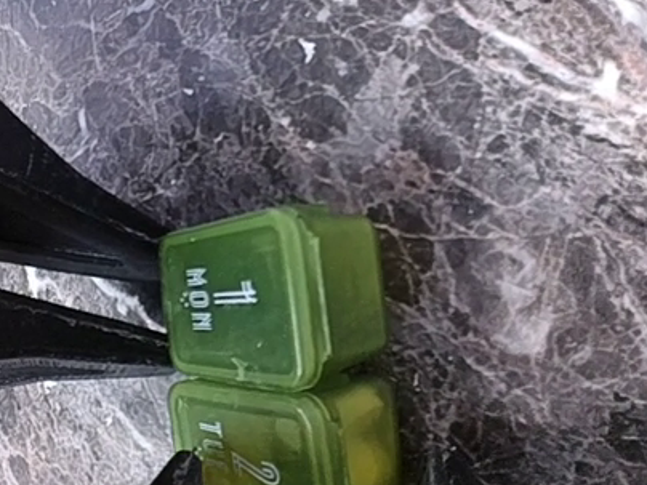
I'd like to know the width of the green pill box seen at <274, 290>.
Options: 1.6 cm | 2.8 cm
2.8 cm
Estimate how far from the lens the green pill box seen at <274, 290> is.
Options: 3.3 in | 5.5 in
3.3 in
